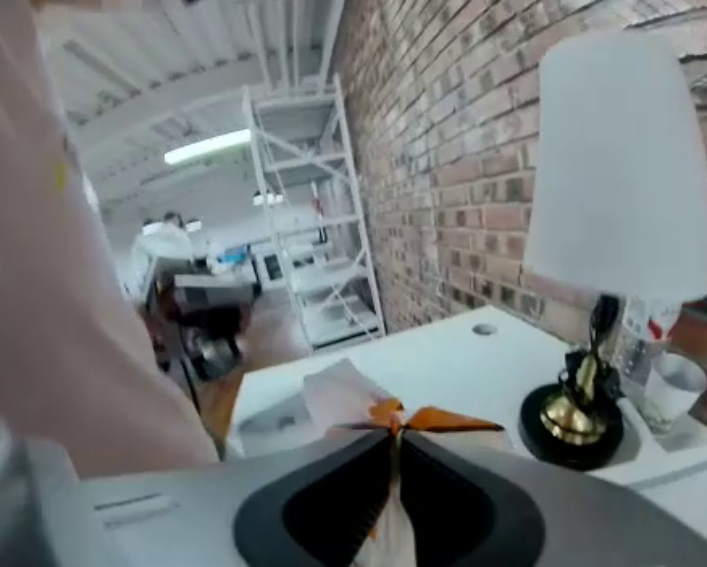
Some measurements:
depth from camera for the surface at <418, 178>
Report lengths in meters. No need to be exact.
0.80m
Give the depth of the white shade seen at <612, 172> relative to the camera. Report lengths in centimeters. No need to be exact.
9cm
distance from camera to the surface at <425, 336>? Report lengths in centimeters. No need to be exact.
49cm
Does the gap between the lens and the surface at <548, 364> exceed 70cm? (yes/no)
no
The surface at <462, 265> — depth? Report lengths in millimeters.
655mm
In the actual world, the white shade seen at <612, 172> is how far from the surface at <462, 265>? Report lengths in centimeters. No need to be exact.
59cm
